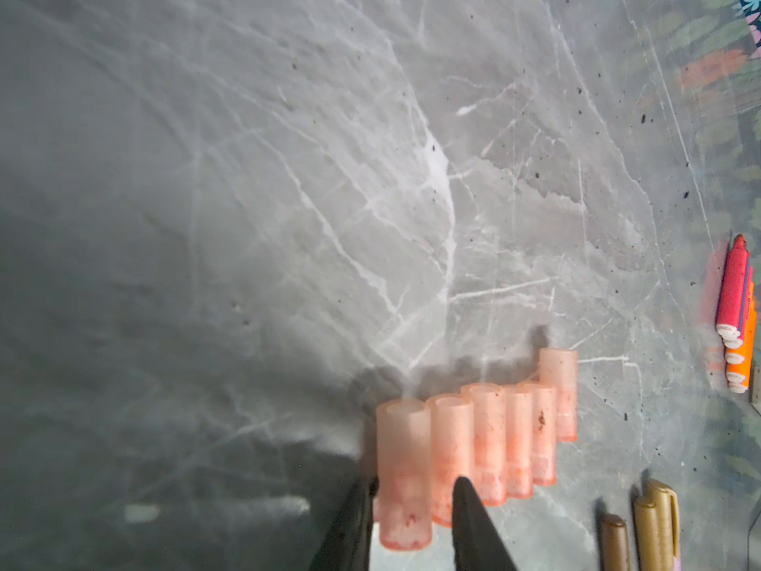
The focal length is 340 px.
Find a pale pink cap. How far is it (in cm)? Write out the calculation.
Position in the image: (404, 460)
Endpoints: (378, 475), (430, 474)
Apparent span = √((430 - 378)² + (475 - 474)²) = 52 px
Physical span ≈ 1.4 cm
Depth = focal length · physical span / apparent span = 340 · 1.4 / 52 = 9.2 cm
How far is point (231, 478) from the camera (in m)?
0.08
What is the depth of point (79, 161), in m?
0.06
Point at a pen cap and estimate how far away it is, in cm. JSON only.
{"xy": [645, 510], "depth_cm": 20.5}
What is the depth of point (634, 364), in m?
0.21
